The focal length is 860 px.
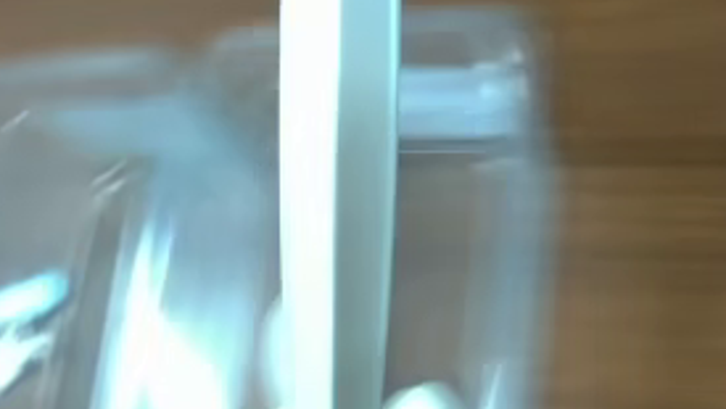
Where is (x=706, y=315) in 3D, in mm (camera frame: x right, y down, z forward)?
(129, 42, 326)

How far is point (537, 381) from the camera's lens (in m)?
0.340

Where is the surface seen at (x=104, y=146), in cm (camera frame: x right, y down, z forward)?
(-13.3, -3.0, 43.8)

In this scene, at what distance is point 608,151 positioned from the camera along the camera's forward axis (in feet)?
1.181

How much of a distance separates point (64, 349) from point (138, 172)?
0.323ft

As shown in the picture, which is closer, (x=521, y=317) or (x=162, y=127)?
(x=521, y=317)

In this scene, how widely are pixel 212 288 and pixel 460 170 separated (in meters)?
0.130

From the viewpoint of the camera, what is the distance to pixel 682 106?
0.354m

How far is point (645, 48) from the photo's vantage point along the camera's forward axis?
368mm

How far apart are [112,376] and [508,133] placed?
22.2cm

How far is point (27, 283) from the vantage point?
45.1 cm

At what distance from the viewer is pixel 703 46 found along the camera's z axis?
1.179 feet

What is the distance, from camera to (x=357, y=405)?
0.084 m

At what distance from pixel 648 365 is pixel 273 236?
17.5cm

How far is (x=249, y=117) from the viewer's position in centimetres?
39.7

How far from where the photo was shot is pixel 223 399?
38.6cm

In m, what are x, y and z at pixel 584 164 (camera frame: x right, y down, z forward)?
(0.092, -0.016, 0.362)

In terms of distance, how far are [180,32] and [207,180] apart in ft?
0.306

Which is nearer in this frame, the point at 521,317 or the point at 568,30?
the point at 521,317
